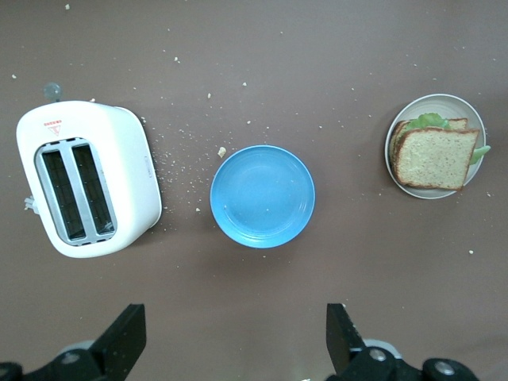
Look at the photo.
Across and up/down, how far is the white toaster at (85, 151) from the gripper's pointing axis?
Left by 23.5 cm, up by 9.9 cm.
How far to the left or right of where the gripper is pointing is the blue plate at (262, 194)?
Right by 2.0 cm.
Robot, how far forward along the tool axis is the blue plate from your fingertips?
43.8 cm.
